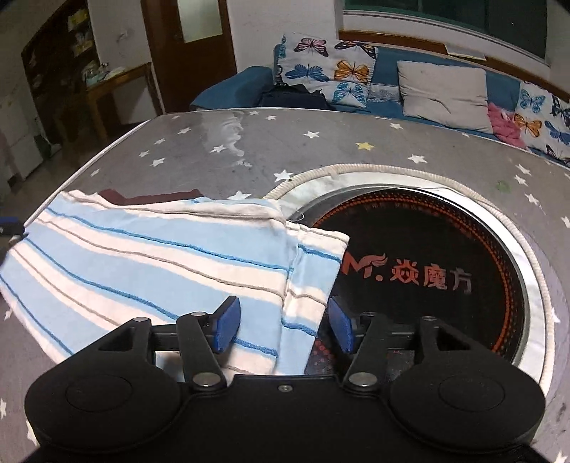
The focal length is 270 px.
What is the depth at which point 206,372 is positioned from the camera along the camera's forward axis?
62 mm

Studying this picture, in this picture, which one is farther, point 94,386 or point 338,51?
point 338,51

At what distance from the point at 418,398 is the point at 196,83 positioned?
2683mm

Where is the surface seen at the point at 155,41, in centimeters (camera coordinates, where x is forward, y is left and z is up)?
(175.2, 123.3, 187.3)

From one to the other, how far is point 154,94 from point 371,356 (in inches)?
119.82

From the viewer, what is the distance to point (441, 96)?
46.94 inches

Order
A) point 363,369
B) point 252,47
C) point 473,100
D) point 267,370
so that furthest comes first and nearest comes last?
1. point 252,47
2. point 473,100
3. point 267,370
4. point 363,369

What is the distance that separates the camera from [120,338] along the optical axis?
7.3 centimetres

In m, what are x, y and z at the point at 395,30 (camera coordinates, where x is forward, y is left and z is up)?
(1.280, -0.744, 1.434)

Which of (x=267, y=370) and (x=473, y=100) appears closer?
(x=267, y=370)

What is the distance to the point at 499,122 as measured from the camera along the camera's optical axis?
1.107m

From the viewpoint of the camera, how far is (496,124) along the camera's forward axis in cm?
112.5

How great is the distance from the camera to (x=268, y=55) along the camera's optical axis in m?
1.610

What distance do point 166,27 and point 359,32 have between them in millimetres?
1754

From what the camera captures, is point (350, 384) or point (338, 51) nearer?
point (350, 384)

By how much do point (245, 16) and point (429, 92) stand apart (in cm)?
139.6

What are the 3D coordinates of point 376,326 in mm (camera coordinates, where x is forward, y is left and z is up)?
(87, -32, -31)

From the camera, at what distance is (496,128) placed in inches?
44.41

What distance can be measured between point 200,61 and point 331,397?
2.612 m

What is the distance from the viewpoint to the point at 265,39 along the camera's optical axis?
152.2 cm

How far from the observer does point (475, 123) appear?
1.179 metres

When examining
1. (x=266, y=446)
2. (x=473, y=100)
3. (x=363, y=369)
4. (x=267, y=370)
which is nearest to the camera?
(x=266, y=446)

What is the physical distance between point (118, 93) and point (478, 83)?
3441 millimetres
